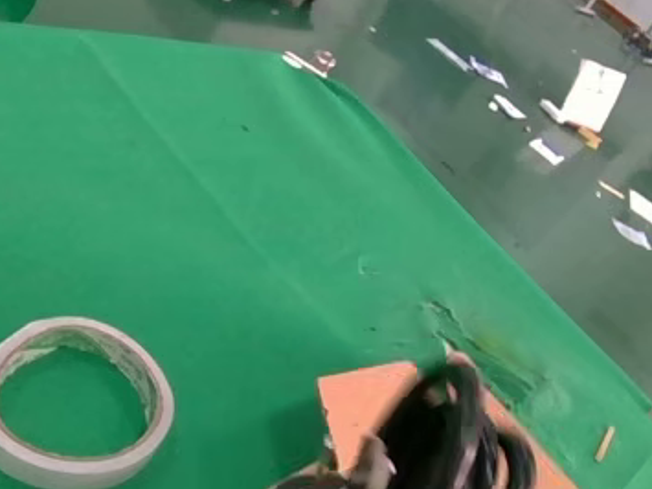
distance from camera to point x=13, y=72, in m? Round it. 0.52 m
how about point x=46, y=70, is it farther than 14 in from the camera Yep
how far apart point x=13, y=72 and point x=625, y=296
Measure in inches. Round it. 98 in
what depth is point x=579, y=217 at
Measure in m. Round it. 2.96 m
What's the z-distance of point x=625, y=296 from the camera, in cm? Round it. 261 cm
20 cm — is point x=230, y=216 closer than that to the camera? Nope
